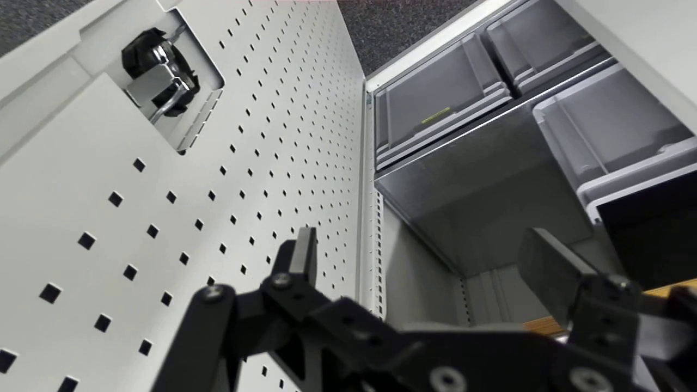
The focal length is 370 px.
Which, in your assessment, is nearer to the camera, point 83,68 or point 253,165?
point 83,68

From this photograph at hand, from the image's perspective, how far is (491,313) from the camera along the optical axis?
4.035 ft

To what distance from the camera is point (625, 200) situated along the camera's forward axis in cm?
62.1

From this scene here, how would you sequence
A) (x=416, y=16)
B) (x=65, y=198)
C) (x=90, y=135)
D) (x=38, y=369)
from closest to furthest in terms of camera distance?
1. (x=38, y=369)
2. (x=65, y=198)
3. (x=90, y=135)
4. (x=416, y=16)

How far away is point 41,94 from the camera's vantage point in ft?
0.837

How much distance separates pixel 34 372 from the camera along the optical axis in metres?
0.204

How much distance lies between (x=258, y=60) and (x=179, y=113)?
22.4 cm

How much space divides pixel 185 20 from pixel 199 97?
0.278 feet

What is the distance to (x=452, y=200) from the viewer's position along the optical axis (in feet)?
3.611

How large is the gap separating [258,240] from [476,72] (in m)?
0.888

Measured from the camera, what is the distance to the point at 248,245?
41.9 centimetres

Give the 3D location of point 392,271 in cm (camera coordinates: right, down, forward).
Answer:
(13.2, 20.3, 99.2)

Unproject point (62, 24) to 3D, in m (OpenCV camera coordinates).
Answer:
(-0.202, -0.124, 0.269)

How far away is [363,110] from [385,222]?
39.1 cm

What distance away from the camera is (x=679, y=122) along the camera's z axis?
62.4cm

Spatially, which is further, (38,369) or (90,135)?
(90,135)

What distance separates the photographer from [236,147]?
1.455 feet

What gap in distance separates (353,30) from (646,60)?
889mm

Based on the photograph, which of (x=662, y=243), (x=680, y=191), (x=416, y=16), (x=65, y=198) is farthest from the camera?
(x=416, y=16)

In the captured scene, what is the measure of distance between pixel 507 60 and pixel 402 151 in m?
0.373

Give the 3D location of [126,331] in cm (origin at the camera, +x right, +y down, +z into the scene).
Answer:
(-15.0, 9.5, 25.9)

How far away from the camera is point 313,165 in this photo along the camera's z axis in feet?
2.184

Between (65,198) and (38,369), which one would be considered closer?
(38,369)
